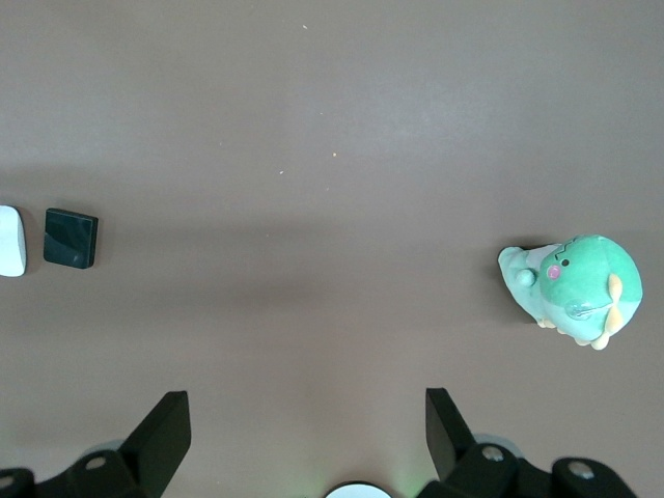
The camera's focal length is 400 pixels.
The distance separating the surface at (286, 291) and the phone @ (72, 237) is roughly 0.34 m.
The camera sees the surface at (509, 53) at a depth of 0.54 m.
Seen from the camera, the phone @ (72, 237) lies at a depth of 0.61 m.
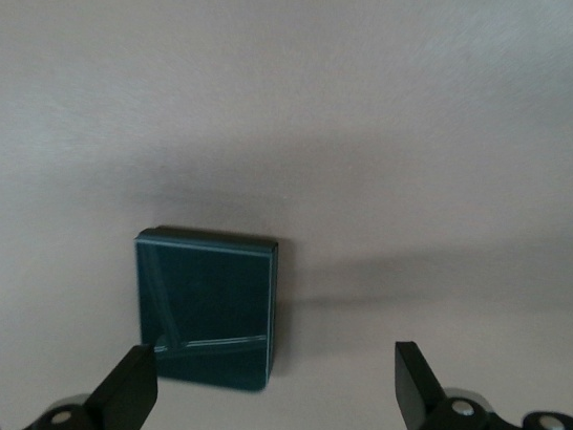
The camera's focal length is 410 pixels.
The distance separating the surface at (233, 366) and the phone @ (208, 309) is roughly 0.03 m.
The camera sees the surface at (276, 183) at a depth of 0.20 m.
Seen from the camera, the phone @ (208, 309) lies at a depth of 0.21 m.
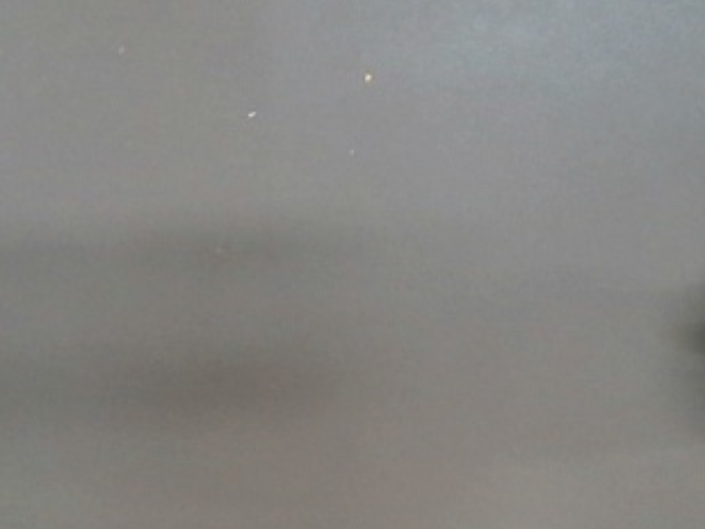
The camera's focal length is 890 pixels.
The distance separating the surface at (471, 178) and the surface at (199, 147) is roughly 0.19 m.
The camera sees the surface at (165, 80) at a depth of 0.60 m.
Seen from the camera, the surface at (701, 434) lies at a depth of 0.63 m.
